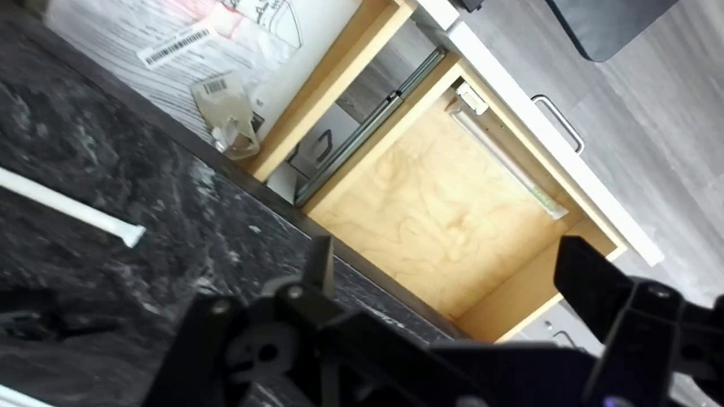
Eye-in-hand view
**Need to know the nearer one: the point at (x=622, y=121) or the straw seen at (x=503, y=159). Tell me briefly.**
The straw seen at (x=503, y=159).

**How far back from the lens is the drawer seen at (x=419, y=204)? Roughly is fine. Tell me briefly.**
Roughly 575 mm from the viewpoint.

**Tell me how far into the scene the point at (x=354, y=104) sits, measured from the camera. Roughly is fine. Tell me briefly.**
523 mm.

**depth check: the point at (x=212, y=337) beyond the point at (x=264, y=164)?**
No

